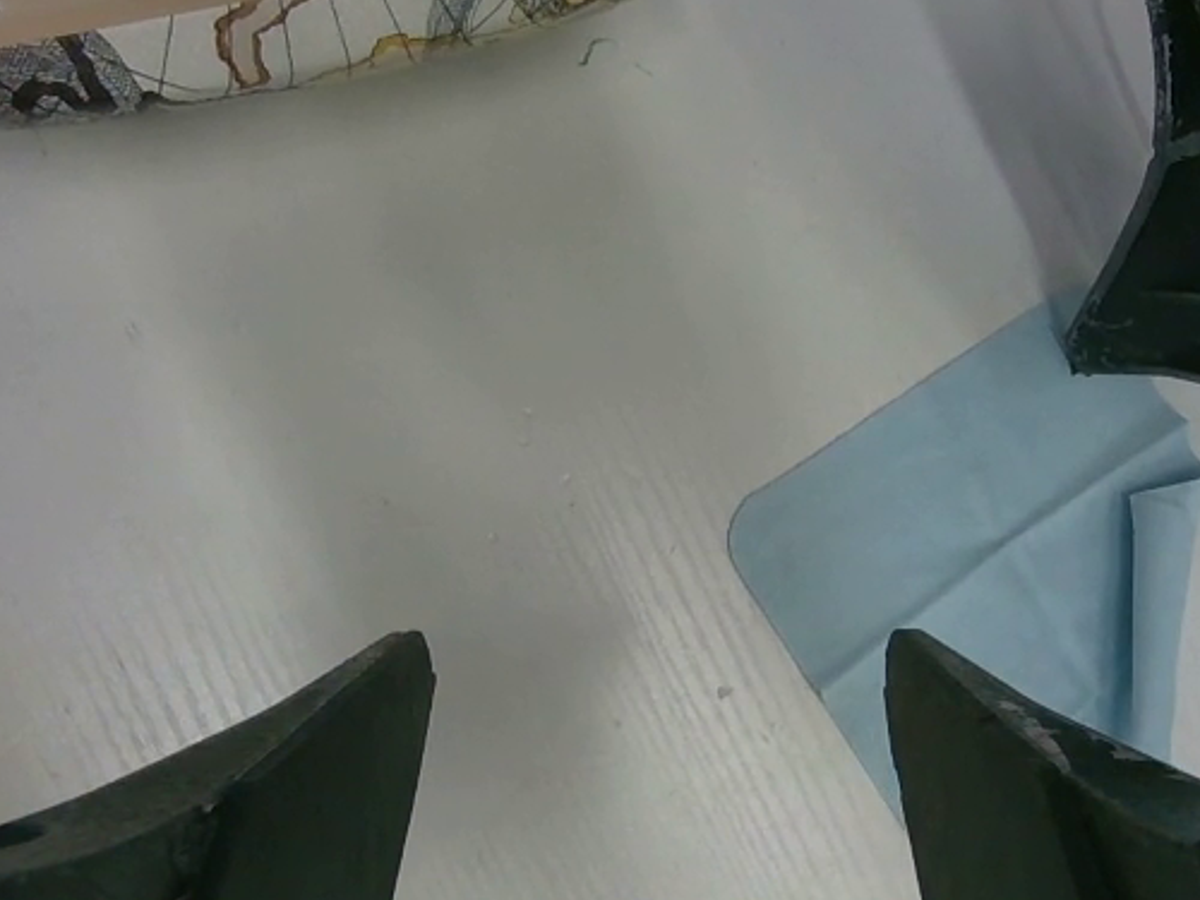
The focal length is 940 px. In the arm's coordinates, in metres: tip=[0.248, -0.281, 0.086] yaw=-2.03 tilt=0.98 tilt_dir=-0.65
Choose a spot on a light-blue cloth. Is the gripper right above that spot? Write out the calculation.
Light-blue cloth: pixel (1014, 510)
Spot straight below the gripper: (570, 637)
Error right in the image ≈ 0.121 m
Error up in the image ≈ 0.032 m
Image right, in the arm's axes = (cos(yaw), sin(yaw)) = (cos(-2.03), sin(-2.03)) = (-0.443, -0.896)
Image up, in the arm's axes = (-sin(yaw), cos(yaw)) = (0.896, -0.443)
Move = error right · image right + error up · image up = 0.121 · (-0.443, -0.896) + 0.032 · (0.896, -0.443) = (-0.025, -0.123) m
New position = tip + move = (0.248, -0.281) + (-0.025, -0.123) = (0.223, -0.404) m
Length of the move = √((-0.025)² + (-0.123)²) = 0.126 m
Lined up (within 0.02 m)? 0.126 ≥ 0.02, so no
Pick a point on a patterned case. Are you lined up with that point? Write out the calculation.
Patterned case: pixel (320, 34)
Spot straight below the gripper: (570, 637)
Error right in the image ≈ -0.055 m
Error up in the image ≈ 0.106 m
Image right, in the arm's axes = (cos(yaw), sin(yaw)) = (cos(-2.03), sin(-2.03)) = (-0.443, -0.896)
Image up, in the arm's axes = (-sin(yaw), cos(yaw)) = (0.896, -0.443)
Move = error right · image right + error up · image up = -0.055 · (-0.443, -0.896) + 0.106 · (0.896, -0.443) = (0.119, 0.002) m
New position = tip + move = (0.248, -0.281) + (0.119, 0.002) = (0.367, -0.279) m
Length of the move = √(0.119² + 0.002²) = 0.119 m
Lined up (within 0.02 m)? 0.119 ≥ 0.02, so no
